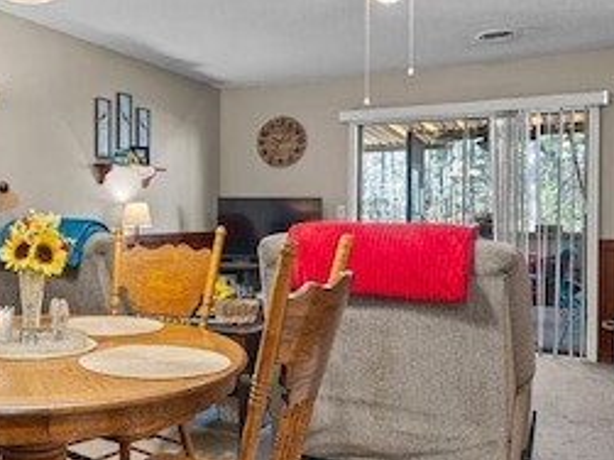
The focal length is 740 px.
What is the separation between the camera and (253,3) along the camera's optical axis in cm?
463

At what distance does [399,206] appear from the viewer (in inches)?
277

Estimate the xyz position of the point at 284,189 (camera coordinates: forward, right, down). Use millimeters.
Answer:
(7202, -257, -371)

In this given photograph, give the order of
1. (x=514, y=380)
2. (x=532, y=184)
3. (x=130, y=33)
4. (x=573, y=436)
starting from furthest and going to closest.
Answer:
1. (x=532, y=184)
2. (x=130, y=33)
3. (x=573, y=436)
4. (x=514, y=380)

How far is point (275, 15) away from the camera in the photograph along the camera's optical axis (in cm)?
491

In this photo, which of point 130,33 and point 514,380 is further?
point 130,33

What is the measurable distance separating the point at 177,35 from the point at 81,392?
4.23 m

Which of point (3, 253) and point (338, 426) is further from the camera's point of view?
point (338, 426)

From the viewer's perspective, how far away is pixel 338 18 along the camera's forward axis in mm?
5051

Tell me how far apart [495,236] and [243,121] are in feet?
8.20

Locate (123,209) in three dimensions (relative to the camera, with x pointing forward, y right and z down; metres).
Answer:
(5.28, -1.35, -0.15)

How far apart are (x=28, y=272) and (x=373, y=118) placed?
17.5 ft

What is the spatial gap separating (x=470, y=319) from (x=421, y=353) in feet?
0.69

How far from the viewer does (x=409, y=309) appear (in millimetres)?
2836

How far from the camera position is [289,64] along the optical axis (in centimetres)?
637

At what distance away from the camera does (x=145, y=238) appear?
5946 millimetres

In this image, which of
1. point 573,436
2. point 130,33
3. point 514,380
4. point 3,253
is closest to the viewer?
point 3,253

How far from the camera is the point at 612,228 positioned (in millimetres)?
6422

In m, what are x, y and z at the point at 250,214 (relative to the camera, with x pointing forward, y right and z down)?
(6.81, -0.55, -0.14)

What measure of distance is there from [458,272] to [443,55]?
3.95 meters

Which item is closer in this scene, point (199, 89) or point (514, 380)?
point (514, 380)

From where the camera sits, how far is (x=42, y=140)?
4.69 metres

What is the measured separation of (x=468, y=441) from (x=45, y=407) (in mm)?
1903
